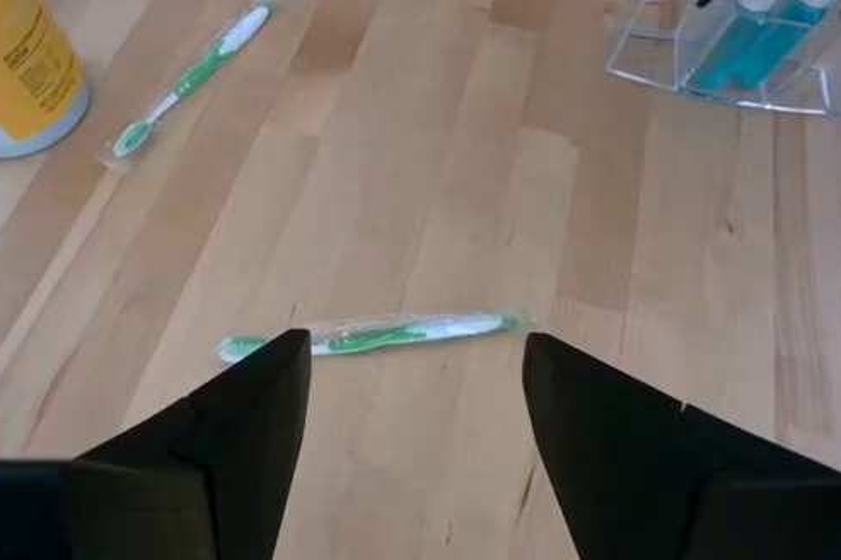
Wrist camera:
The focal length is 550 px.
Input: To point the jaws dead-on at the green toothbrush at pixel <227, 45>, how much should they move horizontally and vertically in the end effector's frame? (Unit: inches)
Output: 4.8 in to the left, 2.6 in up
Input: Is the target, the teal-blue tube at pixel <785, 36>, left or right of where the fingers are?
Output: Right
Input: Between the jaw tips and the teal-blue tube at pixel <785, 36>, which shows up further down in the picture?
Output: The jaw tips
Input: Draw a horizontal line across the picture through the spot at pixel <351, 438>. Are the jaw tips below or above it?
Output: Above
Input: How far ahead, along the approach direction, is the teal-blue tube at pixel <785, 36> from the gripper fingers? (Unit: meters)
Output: Around 0.326 m
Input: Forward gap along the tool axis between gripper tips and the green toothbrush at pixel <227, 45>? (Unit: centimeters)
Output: Around 38.0 cm
